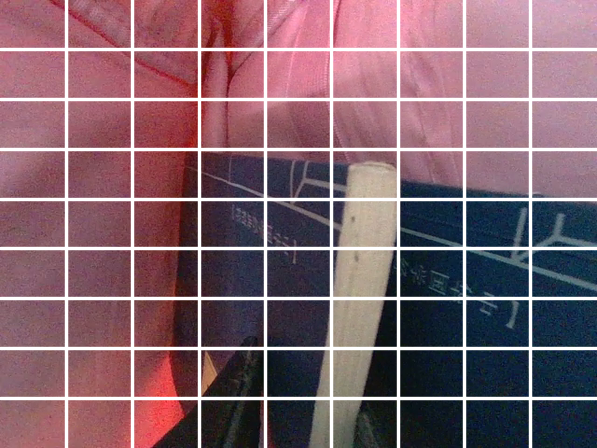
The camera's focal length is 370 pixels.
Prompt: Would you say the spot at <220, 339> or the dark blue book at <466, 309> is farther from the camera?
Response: spot at <220, 339>

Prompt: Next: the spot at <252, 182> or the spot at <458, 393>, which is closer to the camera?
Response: spot at <458, 393>

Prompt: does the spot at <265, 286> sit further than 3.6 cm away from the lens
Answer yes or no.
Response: Yes

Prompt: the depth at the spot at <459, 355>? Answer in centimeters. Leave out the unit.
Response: 6.6

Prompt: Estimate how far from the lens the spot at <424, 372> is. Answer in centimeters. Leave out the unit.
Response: 7.4

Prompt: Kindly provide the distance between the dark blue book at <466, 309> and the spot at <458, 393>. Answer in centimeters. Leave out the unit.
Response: 1.6

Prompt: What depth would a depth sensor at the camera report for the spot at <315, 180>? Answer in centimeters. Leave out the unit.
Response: 6.5

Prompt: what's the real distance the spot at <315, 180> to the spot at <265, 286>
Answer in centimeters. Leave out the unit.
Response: 3.4

